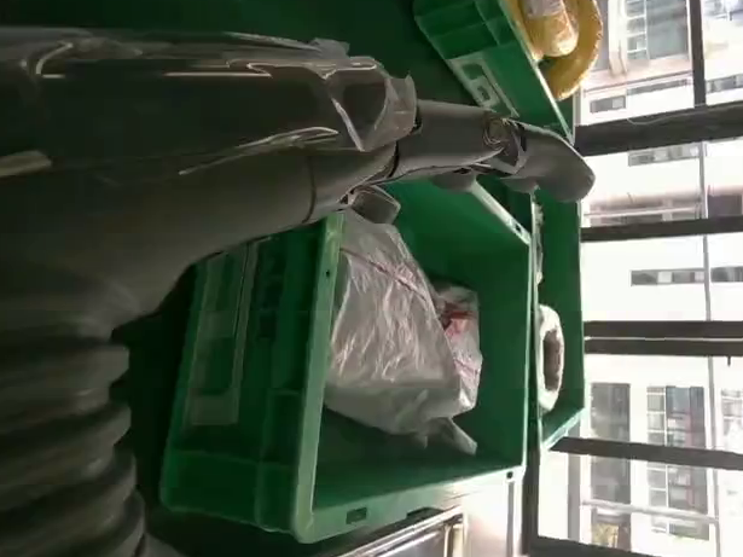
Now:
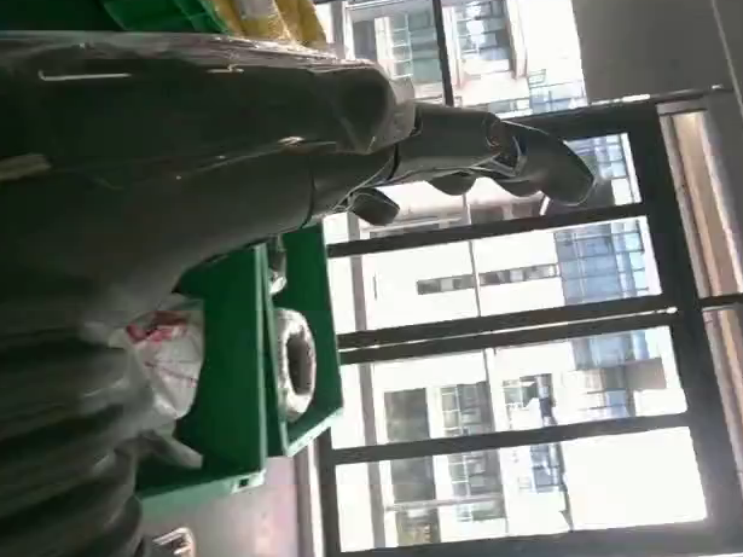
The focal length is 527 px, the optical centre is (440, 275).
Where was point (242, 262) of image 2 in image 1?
[514, 260]
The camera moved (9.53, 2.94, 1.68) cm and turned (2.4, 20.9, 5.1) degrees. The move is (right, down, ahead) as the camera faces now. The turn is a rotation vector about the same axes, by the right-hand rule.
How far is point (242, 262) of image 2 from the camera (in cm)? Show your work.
In image 1: (514, 260)
Lens distortion: small
Without the rotation = (514, 260) rotated by (-2.4, -20.9, -5.1) degrees = (319, 284)
Shift in x = 319 - 242 = 77 px
Pixels from centre = 319 - 440 = -121 px
Depth = (focal length × move right - pixels from centre × move ahead) / shift = (527 × 9.53 - (-121) × 1.68) / 77 = (5022.31 - (-203.28)) / 77 = 5225.59 / 77 = 67.9 cm
